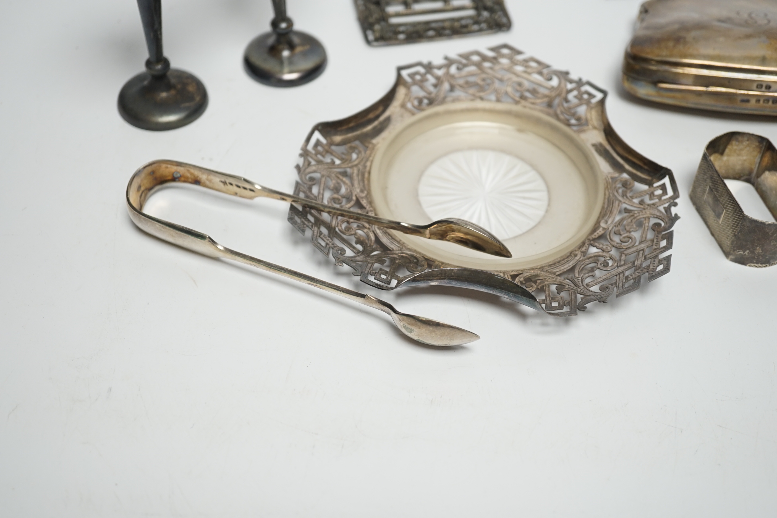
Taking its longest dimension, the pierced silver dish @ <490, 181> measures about 14 cm.
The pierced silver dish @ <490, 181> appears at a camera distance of 44 cm.
